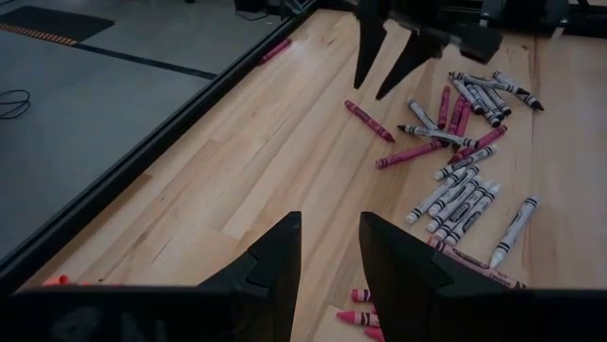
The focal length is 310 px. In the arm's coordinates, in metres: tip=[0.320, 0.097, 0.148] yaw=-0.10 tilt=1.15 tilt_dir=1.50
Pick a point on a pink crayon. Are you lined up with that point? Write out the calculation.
Pink crayon: at (357, 294)
Going straight down, the gripper lands: below the picture
Offset right in the picture: about 0.020 m
Offset up in the picture: about 0.041 m
Picture right, in the arm's axes = (cos(yaw), sin(yaw)) = (cos(-0.10), sin(-0.10)) = (0.995, -0.100)
Picture up, in the arm's axes = (-sin(yaw), cos(yaw)) = (0.100, 0.995)
Move = offset right * picture right + offset up * picture up = 0.020 * (0.995, -0.100) + 0.041 * (0.100, 0.995) = (0.024, 0.039) m
New position = tip + move = (0.320, 0.097) + (0.024, 0.039) = (0.344, 0.136) m
Distance to move = sqrt(0.024^2 + 0.039^2) = 0.046 m
Lined up (within 0.02 m)? 0.046 >= 0.02, so no
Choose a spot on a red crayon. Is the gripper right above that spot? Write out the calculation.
Red crayon: at (361, 318)
Going straight down, the gripper lands: below the picture
Offset right in the picture: about 0.021 m
Offset up in the picture: about 0.023 m
Picture right, in the arm's axes = (cos(yaw), sin(yaw)) = (cos(-0.10), sin(-0.10)) = (0.995, -0.100)
Picture up, in the arm's axes = (-sin(yaw), cos(yaw)) = (0.100, 0.995)
Move = offset right * picture right + offset up * picture up = 0.021 * (0.995, -0.100) + 0.023 * (0.100, 0.995) = (0.023, 0.021) m
New position = tip + move = (0.320, 0.097) + (0.023, 0.021) = (0.343, 0.118) m
Distance to move = sqrt(0.023^2 + 0.021^2) = 0.031 m
Lined up (within 0.02 m)? 0.031 >= 0.02, so no
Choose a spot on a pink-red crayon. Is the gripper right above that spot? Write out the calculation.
Pink-red crayon: at (374, 124)
Going straight down, the gripper lands: below the picture
Offset right in the picture: about 0.062 m
Offset up in the picture: about 0.242 m
Picture right, in the arm's axes = (cos(yaw), sin(yaw)) = (cos(-0.10), sin(-0.10)) = (0.995, -0.100)
Picture up, in the arm's axes = (-sin(yaw), cos(yaw)) = (0.100, 0.995)
Move = offset right * picture right + offset up * picture up = 0.062 * (0.995, -0.100) + 0.242 * (0.100, 0.995) = (0.086, 0.235) m
New position = tip + move = (0.320, 0.097) + (0.086, 0.235) = (0.406, 0.332) m
Distance to move = sqrt(0.086^2 + 0.235^2) = 0.250 m
Lined up (within 0.02 m)? 0.250 >= 0.02, so no
